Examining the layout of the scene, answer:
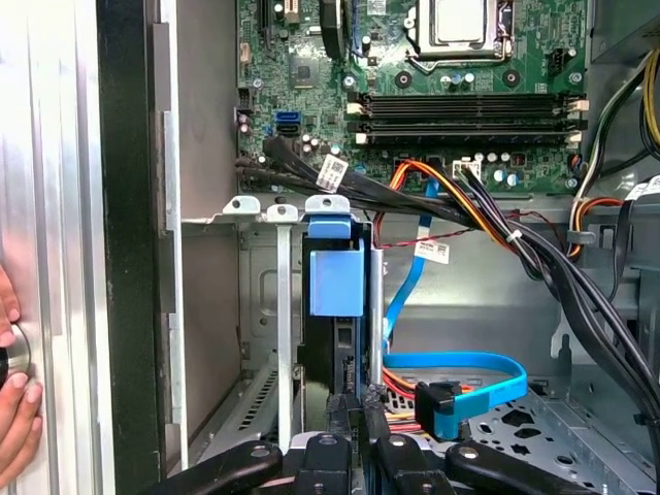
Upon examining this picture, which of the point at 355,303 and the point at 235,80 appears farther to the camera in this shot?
the point at 235,80

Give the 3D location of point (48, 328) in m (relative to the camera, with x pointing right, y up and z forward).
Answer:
(-0.238, -0.064, 0.344)

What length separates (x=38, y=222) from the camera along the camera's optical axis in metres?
0.336

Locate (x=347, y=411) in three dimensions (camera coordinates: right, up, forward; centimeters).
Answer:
(0.6, -5.6, 14.3)

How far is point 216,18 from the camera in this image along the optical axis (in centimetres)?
26.0

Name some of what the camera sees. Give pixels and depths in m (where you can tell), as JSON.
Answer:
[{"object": "drive cage", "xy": [270, 210], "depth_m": 0.161}, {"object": "disk", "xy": [335, 282], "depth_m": 0.162}, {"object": "blue data cable", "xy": [485, 397]}]

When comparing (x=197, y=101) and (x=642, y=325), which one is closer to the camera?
(x=197, y=101)

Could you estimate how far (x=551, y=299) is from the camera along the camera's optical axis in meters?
0.311

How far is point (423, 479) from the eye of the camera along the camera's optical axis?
0.089 meters

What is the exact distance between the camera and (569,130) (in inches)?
10.43

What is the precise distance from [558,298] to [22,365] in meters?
0.412

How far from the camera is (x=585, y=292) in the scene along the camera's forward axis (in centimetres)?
21.8

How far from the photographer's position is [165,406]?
0.158m

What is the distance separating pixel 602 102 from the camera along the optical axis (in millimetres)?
286

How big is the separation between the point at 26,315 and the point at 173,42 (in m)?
0.308

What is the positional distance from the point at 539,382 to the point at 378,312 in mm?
213

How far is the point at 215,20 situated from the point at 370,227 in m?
0.186

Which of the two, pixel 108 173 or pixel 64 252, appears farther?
pixel 64 252
